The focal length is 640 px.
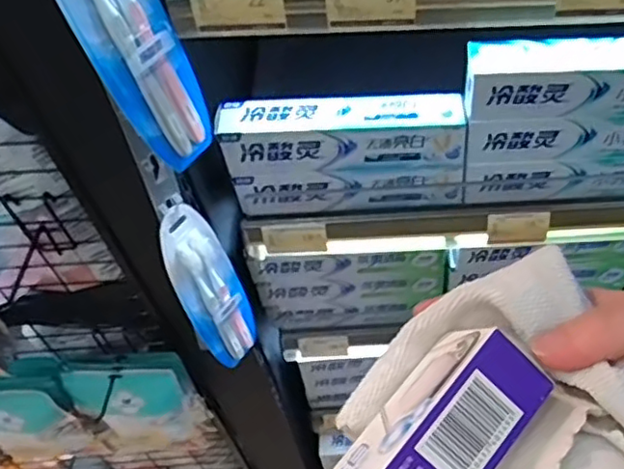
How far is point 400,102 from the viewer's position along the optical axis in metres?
0.619

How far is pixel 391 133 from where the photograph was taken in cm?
60.8

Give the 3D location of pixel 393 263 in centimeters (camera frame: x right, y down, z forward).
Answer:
(9.8, 3.5, 75.3)

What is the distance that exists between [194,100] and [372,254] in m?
0.281

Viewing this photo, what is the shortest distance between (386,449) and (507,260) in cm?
54.7

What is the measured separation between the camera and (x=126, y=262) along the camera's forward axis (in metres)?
0.694

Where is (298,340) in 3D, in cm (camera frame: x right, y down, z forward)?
(-1.6, 14.4, 87.0)

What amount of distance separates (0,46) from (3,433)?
511 millimetres

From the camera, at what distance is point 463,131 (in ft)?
1.980

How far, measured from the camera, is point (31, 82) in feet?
1.796

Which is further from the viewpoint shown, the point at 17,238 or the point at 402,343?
the point at 17,238

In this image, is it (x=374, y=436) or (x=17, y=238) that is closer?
(x=374, y=436)

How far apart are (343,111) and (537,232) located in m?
0.247

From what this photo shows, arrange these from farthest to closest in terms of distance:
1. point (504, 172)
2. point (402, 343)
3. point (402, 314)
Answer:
point (402, 314), point (504, 172), point (402, 343)

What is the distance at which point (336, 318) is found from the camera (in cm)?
84.2

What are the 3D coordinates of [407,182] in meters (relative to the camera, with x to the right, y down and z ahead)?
(0.099, -0.052, 0.652)

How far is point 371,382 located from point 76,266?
1.703ft

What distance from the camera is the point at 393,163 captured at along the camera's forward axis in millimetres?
633

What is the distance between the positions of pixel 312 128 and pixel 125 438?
505 millimetres

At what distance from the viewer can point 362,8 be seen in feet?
1.628

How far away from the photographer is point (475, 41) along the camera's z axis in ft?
1.890

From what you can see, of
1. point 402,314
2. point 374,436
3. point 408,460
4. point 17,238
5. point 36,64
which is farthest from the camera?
point 402,314

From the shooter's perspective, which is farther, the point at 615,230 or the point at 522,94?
the point at 615,230
